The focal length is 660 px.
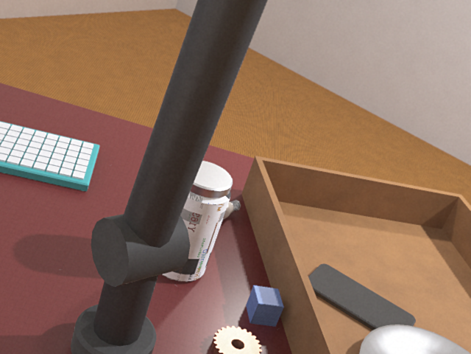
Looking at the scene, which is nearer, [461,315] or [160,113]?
[160,113]

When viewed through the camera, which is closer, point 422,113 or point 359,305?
point 359,305

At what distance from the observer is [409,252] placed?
1.101 metres

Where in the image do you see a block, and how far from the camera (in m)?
(264, 306), 0.819 m

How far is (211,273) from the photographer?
897 millimetres

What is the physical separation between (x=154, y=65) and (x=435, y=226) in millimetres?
2971

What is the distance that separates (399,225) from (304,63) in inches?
138.61

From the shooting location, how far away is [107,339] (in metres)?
0.682

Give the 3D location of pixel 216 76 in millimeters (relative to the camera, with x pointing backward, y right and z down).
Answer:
(-525, -15, -80)

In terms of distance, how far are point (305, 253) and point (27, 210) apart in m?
0.412

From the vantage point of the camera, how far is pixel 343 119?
4.104 meters

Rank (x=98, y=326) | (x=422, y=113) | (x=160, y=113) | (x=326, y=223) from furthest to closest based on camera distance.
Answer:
(x=422, y=113) > (x=326, y=223) > (x=98, y=326) > (x=160, y=113)

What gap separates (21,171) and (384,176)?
2.824m

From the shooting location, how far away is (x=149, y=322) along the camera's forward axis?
72.9 cm

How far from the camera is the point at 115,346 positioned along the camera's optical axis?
68.3cm

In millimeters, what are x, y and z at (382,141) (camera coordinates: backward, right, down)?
(-3978, 889, -212)

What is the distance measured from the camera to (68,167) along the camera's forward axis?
98.8 cm

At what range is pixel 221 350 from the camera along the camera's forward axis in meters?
0.755
